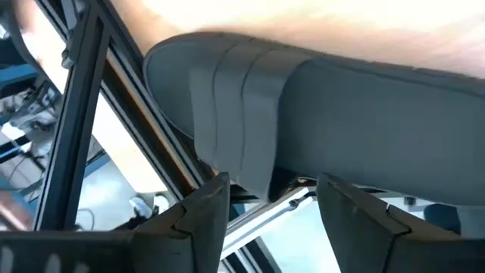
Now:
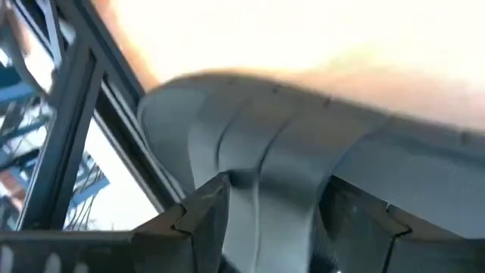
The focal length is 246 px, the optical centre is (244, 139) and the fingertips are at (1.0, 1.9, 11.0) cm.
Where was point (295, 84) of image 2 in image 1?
[261, 37]
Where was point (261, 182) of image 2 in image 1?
[243, 108]
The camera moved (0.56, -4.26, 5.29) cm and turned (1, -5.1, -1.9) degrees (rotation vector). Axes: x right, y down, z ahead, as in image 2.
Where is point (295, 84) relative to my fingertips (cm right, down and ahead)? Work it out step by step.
In image 1: (261, 37)
Lens distortion: small
Without the rotation = (261, 37) rotated by (-1, 5.1, 1.9) degrees = (286, 42)
Parallax in y = 42 − 84 = -42 px
Pixels from centre = 42 − 139 = -97 px
Depth = (focal length × move down − pixels from centre × move ahead) / parallax = (246 × (-4.26) − (-97) × 5.29) / (-42) = (-1047.96 − (-513.13)) / (-42) = -534.83 / (-42) = 12.7 cm
Right of the camera = (x − centre x) × depth / focal length = (295 − 244) × 12.7 / 246 = 2.6 cm
Down from the camera = (y − centre y) × depth / focal length = (84 − 139) × 12.7 / 246 = -2.8 cm
From the fingertips = (right, down, depth) − fingertips = (2.6, -2.8, 12.7) − (1.0, 1.9, 11.0) = (1.6, -4.7, 1.7) cm
Would the fingertips close on that exact spot? no
